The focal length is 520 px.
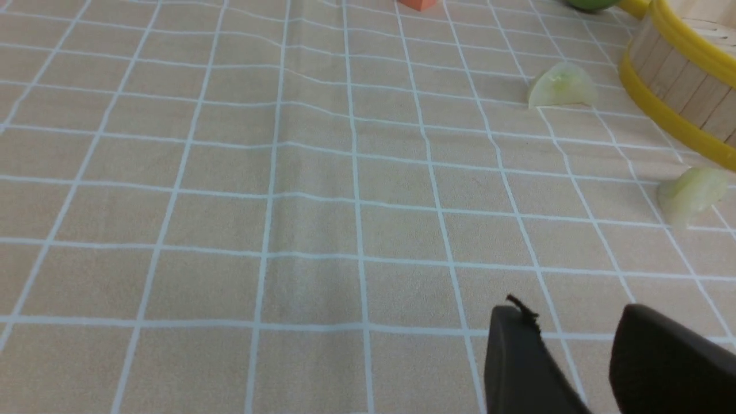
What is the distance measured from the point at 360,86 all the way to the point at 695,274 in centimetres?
23.9

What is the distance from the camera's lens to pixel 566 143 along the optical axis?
1.189 ft

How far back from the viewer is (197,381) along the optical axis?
206 millimetres

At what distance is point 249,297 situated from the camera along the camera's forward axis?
0.775 feet

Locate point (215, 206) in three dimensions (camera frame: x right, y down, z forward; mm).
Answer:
(-81, -4, 270)

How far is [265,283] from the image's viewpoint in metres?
0.242

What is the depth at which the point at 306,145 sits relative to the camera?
12.35 inches

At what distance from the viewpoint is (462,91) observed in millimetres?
387

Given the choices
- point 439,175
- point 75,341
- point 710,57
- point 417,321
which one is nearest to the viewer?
point 75,341

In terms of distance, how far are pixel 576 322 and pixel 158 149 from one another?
0.240 meters

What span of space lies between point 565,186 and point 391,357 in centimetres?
17.3

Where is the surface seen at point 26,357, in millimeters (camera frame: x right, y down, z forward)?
(-133, 56, 201)

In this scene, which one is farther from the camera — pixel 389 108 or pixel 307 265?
pixel 389 108

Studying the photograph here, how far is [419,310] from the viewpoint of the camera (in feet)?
0.806

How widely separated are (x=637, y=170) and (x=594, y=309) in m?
0.138

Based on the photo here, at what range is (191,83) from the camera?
339mm

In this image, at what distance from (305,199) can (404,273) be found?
69 millimetres

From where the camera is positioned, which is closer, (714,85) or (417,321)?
(417,321)

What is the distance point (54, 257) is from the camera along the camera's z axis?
0.765 ft

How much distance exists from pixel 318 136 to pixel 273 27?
5.22 inches

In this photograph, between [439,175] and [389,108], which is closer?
[439,175]

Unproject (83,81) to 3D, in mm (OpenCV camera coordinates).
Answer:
(-177, -81, 322)

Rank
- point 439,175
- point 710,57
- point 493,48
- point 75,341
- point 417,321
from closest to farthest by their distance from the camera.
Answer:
point 75,341 → point 417,321 → point 439,175 → point 710,57 → point 493,48
